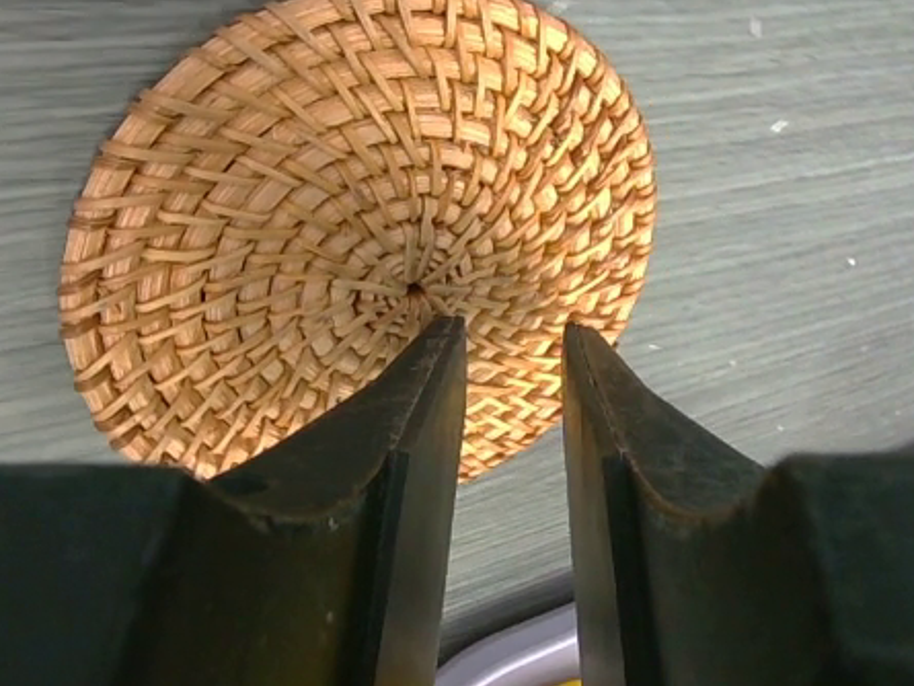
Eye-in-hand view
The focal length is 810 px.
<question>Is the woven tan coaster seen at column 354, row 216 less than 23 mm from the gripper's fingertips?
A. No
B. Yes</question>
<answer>A</answer>
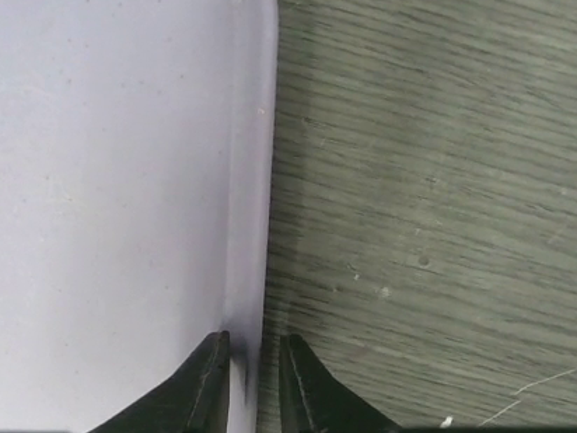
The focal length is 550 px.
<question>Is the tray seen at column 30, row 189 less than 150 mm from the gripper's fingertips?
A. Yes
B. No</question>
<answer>A</answer>
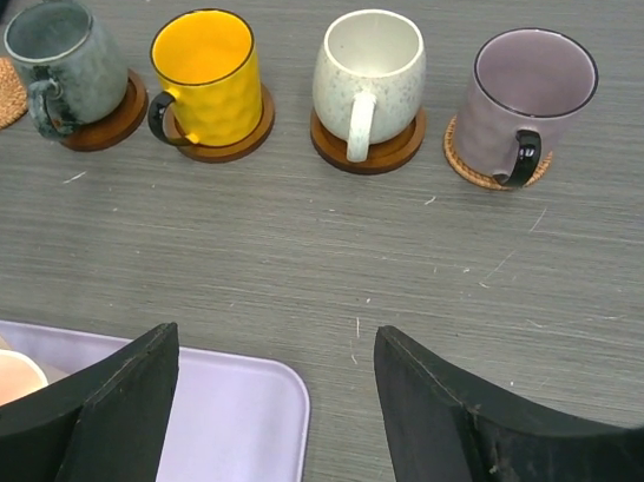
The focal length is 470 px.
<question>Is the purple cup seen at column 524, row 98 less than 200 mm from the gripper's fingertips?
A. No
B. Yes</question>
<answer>A</answer>
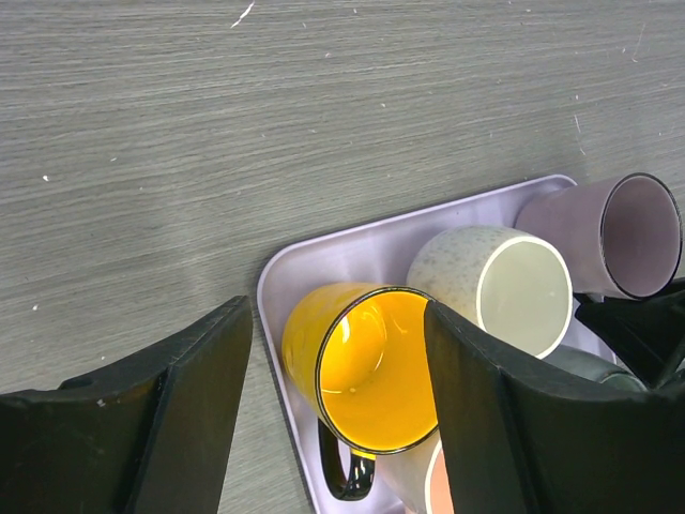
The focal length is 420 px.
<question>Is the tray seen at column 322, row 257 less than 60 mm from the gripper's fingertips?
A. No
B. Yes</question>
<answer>A</answer>
